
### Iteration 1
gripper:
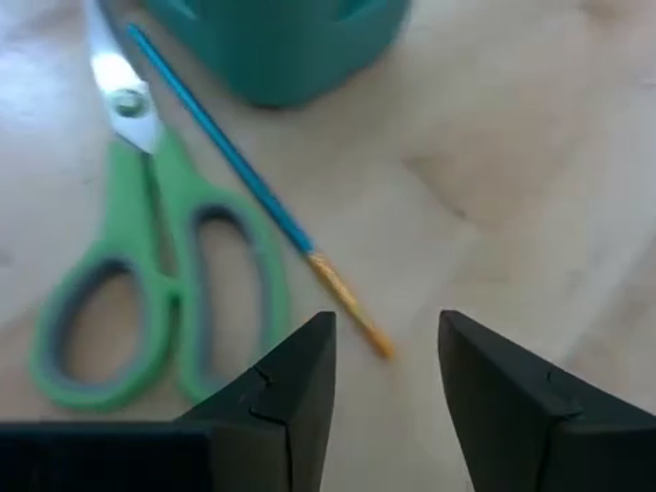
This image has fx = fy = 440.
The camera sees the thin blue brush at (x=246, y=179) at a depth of 6.4 in.
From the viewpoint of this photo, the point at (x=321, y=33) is 5.7 in away.

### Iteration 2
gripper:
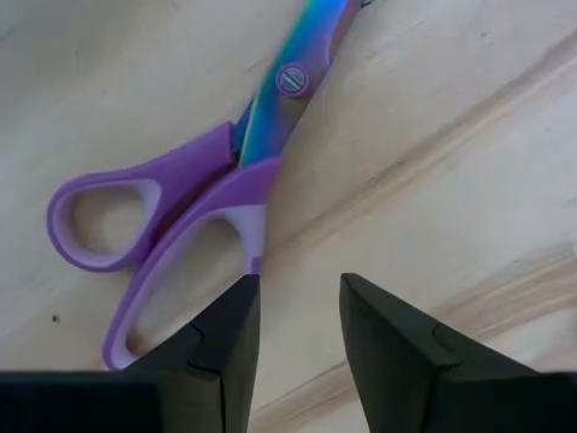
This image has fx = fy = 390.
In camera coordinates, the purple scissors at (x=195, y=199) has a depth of 4.9 in.
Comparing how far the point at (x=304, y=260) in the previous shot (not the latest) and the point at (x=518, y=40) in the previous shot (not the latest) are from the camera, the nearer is the point at (x=304, y=260) in the previous shot (not the latest).
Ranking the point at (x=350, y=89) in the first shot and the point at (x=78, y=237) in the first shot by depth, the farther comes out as the point at (x=350, y=89) in the first shot.
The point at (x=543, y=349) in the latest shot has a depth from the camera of 6.1 in.
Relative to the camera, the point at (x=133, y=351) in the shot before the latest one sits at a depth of 5.4 in.
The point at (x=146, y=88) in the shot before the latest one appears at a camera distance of 6.9 in.
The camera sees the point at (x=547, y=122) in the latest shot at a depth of 5.1 in.
